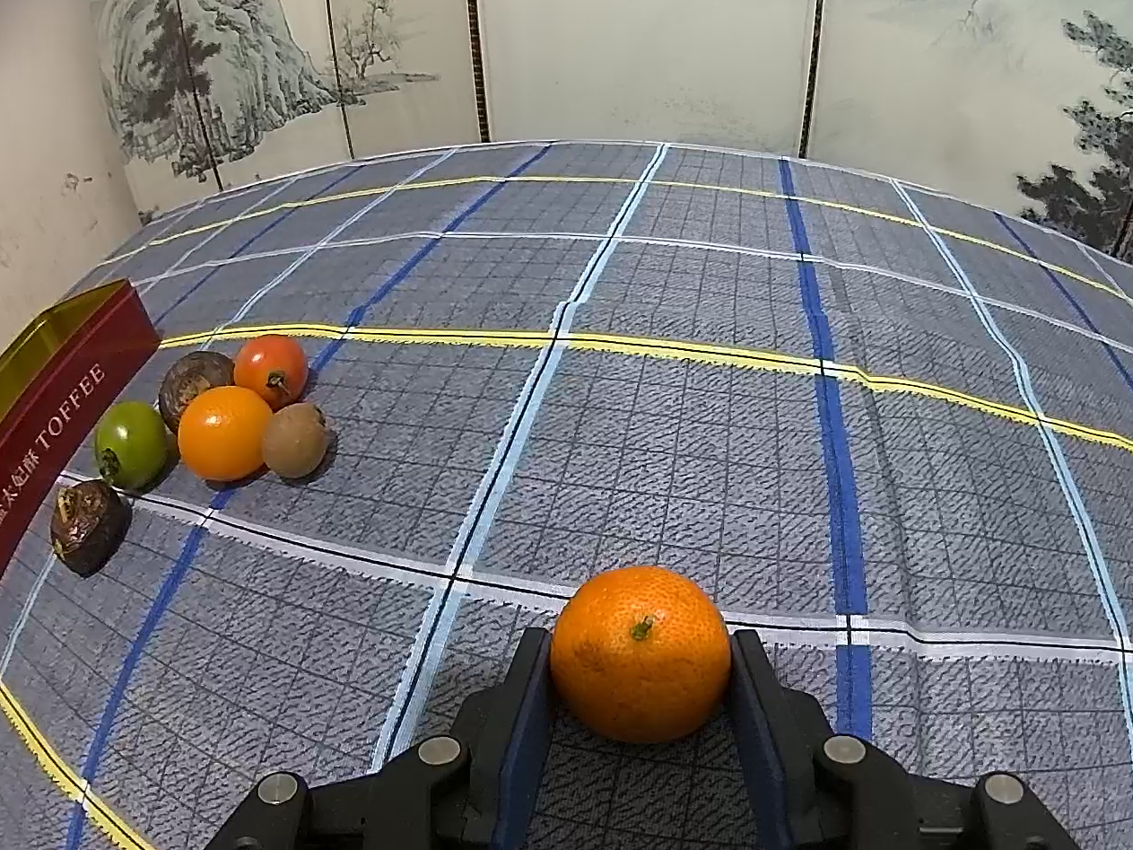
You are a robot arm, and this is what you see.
How wide does the orange fruit seen at column 639, row 642 measure in inches? 1.4 inches
Which of the two, the red tomato seen at column 270, row 366 or the orange fruit seen at column 639, row 642, is further from the camera? the red tomato
how far is the red tomato seen at column 270, row 366 from the orange fruit seen at column 639, row 642 in real life
Use inches. 6.9 inches
